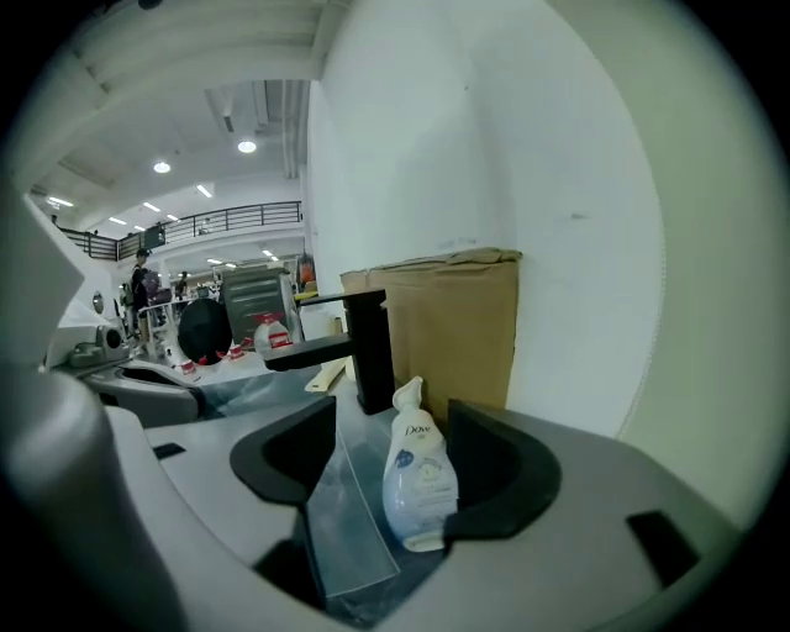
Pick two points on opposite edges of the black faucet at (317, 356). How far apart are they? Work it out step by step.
True size ≈ 14.9 cm
Endpoints: (264, 362), (390, 350)
Size in the image = √((390 − 264)² + (362 − 350)²) = 127 px
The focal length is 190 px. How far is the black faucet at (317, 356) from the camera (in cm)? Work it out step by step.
Distance from the camera = focal length × true size ÷ size in the image = 190 × 14.9 ÷ 127 = 22.3 cm
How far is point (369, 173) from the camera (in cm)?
38.1
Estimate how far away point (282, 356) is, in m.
0.18
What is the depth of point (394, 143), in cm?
26.4
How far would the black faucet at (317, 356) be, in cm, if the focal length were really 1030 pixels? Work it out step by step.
Distance from the camera = focal length × true size ÷ size in the image = 1030 × 14.9 ÷ 127 = 120.8 cm
